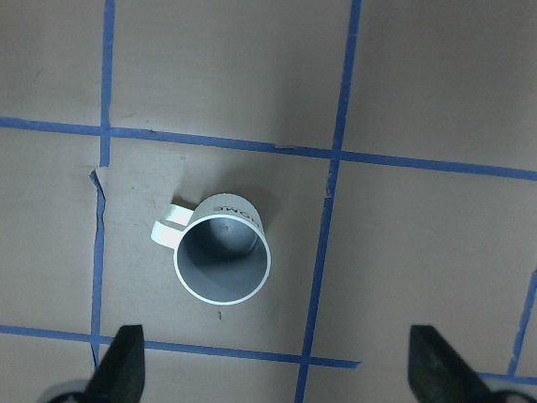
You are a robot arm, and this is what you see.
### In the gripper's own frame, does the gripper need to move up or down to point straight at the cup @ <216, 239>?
down

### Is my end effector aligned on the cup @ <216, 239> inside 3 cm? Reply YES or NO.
NO

